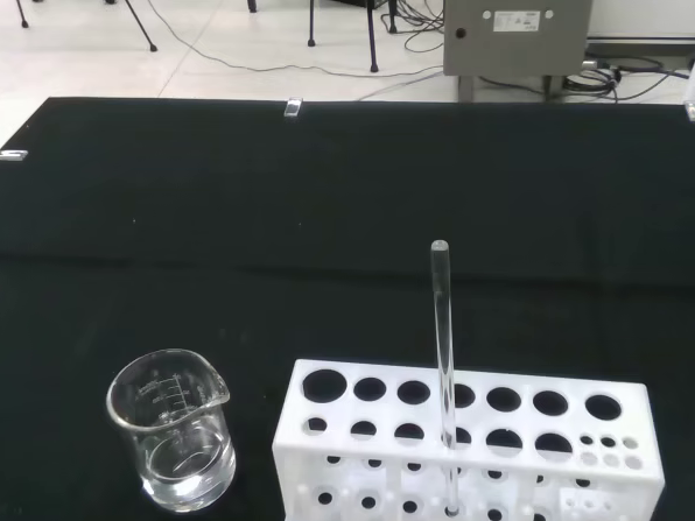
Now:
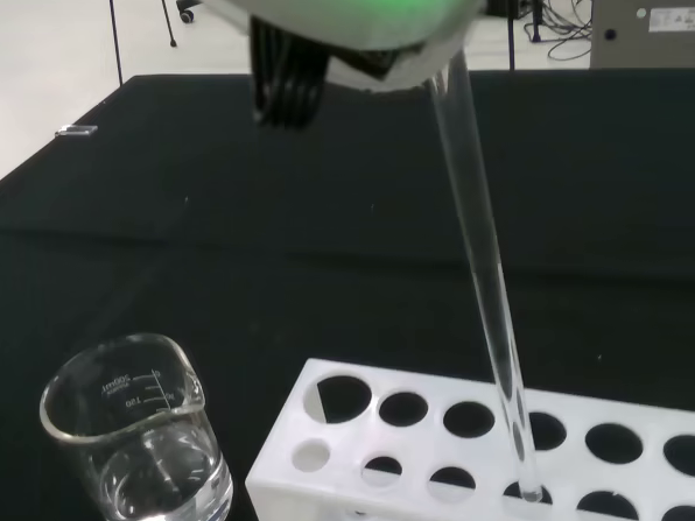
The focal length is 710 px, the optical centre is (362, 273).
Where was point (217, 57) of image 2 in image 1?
[75, 40]
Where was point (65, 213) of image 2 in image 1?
[22, 238]
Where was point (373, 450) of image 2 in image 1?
[355, 417]
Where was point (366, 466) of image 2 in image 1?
[352, 428]
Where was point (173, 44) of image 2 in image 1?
[24, 25]
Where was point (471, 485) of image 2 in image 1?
[421, 433]
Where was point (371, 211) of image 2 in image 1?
[299, 230]
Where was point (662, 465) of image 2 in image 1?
[533, 410]
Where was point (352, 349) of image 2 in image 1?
[304, 345]
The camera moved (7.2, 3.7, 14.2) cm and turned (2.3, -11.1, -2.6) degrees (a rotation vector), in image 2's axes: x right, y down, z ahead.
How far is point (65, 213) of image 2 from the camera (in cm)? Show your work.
Match in image 1: (22, 238)
Lens distortion: small
Without the rotation = (22, 238) rotated by (-2.3, 11.1, 2.6) degrees = (180, 257)
Shift in x = 180 - 65 = 115 px
Pixels from centre = 180 - 362 = -182 px
Depth = (focal length × move right - pixels from centre × move ahead) / shift = (710 × 7.2 - (-182) × 14.2) / 115 = (5112 - (-2584.4)) / 115 = 7696.4 / 115 = 66.9 cm
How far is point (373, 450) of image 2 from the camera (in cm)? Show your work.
Match in image 1: (355, 417)
Lens distortion: small
Without the rotation = (355, 417) rotated by (-2.3, 11.1, 2.6) degrees = (487, 452)
Shift in x = 487 - 373 = 114 px
Pixels from centre = 487 - 362 = 125 px
Depth = (focal length × move right - pixels from centre × move ahead) / shift = (710 × 7.2 - 125 × 14.2) / 114 = (5112 - 1775) / 114 = 3337 / 114 = 29.3 cm
